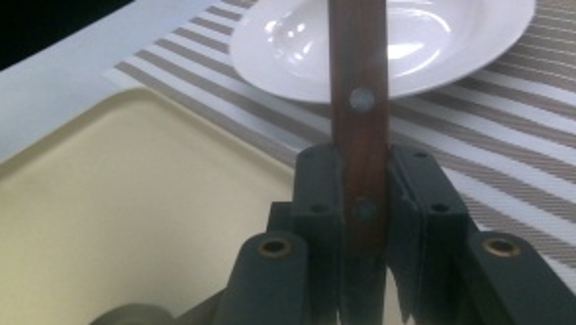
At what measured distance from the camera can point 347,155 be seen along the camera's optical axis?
0.09 metres

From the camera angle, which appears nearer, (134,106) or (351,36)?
(351,36)

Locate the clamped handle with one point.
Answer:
[355,96]

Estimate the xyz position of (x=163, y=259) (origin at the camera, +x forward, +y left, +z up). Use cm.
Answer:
(22.9, 6.4, -5.1)

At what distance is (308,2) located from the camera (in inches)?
14.08

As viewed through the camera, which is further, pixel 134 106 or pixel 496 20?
pixel 134 106

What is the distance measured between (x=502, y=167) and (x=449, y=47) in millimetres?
101

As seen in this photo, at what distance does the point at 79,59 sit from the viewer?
17.73 inches

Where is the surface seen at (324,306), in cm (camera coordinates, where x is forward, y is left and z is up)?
(7.6, -0.7, -2.6)

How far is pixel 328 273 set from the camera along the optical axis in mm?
74

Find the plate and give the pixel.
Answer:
(457, 0)

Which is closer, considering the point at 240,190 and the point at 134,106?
the point at 240,190

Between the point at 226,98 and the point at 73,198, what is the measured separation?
0.403 ft

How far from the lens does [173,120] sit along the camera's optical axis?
1.040 ft

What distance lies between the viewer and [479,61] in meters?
0.22

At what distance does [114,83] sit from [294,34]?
0.17 m

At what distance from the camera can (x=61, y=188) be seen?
0.30 metres

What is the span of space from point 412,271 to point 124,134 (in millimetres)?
288

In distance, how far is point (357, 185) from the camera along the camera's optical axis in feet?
0.28
